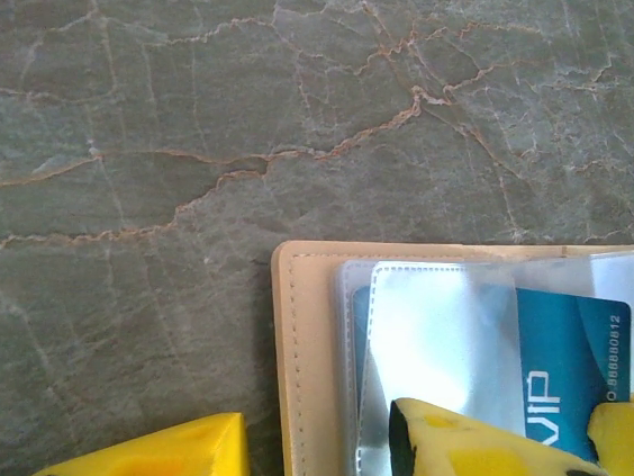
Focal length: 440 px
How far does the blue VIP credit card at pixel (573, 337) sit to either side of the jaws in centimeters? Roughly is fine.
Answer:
Centering the tool tip on the blue VIP credit card at pixel (573, 337) calls for a sideways translation of 7 cm to the right.
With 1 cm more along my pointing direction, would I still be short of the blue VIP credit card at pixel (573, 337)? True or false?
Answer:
True
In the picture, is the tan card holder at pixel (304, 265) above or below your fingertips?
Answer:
The tan card holder at pixel (304, 265) appears above the fingertips in the picture.
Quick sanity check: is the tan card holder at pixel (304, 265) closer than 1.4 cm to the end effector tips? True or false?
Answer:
False
